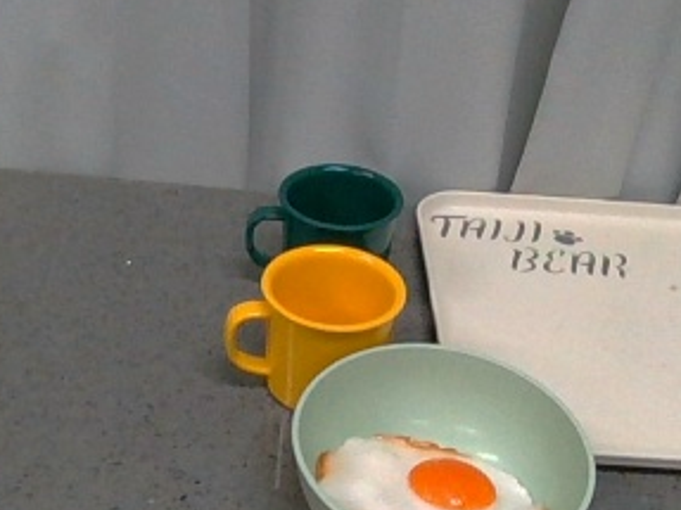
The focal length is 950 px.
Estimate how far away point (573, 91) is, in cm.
65.5
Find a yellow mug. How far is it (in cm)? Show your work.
Pixel: (333, 300)
Edges: (266, 376), (370, 252)
Apparent span = √((370 - 266)² + (376 - 252)²) = 162 px
Real span ≈ 8.9 cm
Distance = focal length · real span / apparent span = 950 · 8.9 / 162 = 52.2 cm
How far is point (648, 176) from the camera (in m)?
0.704
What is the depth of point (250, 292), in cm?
61.4
